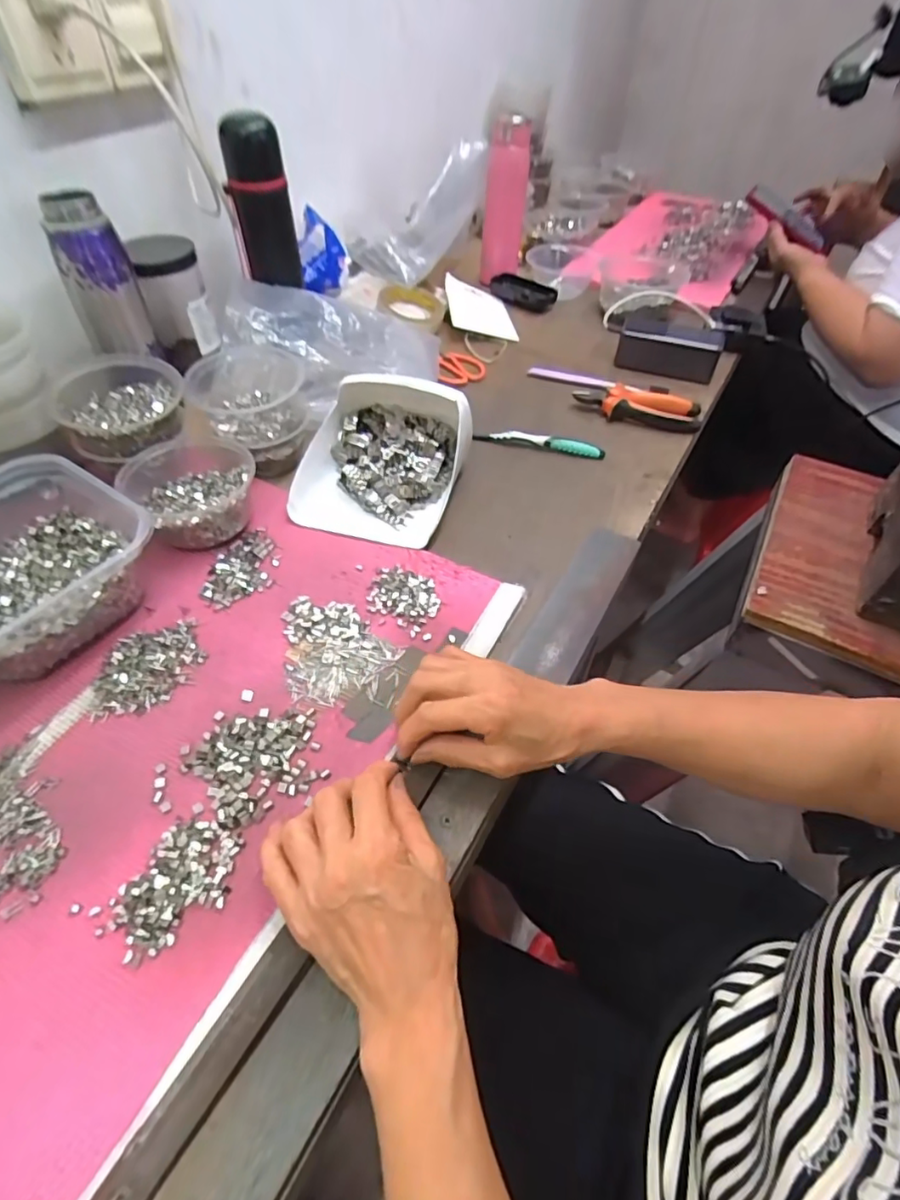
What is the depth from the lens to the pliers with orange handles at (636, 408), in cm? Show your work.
Opposite edges: (572, 395), (700, 417)
Physical size parallel to the image plane ≈ 15.9 cm
Size in pixels = √((700 - 572)² + (417 - 395)²) = 130 px
Focal length ≈ 560 px
Depth = focal length × physical size / size in pixels = 560 × 15.9 / 130 = 68.5 cm
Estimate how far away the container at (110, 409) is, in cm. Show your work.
Opposite edges: (53, 409), (182, 409)
Physical size parallel to the image plane ≈ 12.5 cm
Size in pixels = 182 - 53 = 129 px
Depth = focal length × physical size / size in pixels = 560 × 12.5 / 129 = 54.3 cm
